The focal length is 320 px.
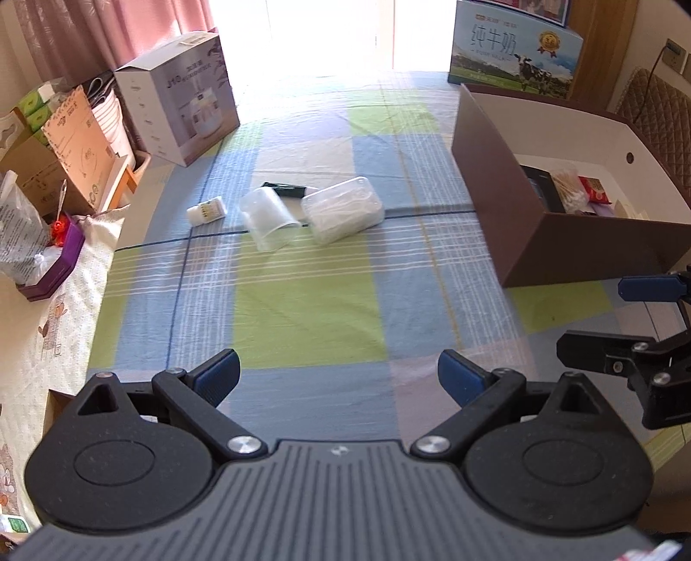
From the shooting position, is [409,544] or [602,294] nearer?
[409,544]

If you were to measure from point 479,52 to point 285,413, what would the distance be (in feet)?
2.178

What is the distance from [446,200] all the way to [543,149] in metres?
0.214

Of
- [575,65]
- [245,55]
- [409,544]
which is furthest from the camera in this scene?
[245,55]

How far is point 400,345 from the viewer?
272mm

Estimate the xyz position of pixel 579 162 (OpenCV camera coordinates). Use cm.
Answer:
(40.4, -19.0, 40.5)

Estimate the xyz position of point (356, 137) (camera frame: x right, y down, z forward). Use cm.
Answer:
(2.6, -20.2, 44.2)

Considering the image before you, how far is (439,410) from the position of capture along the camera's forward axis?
23.7 centimetres

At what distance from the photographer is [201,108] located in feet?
1.282

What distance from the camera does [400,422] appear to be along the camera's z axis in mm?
234

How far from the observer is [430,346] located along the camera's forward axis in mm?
270

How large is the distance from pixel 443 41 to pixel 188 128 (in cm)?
149.6

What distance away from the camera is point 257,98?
1.743 feet

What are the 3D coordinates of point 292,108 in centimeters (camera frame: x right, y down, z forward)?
(-8.1, -28.8, 50.1)

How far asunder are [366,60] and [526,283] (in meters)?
1.557

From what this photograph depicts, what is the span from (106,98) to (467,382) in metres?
1.461

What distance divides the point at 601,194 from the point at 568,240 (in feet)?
0.733

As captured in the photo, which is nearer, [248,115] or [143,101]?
[143,101]

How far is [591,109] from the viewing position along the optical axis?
0.320 m

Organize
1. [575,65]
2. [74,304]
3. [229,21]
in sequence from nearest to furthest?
[575,65]
[74,304]
[229,21]

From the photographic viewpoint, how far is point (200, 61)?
1.113 feet

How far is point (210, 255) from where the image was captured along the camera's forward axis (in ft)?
1.114

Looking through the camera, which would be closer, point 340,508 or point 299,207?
point 340,508
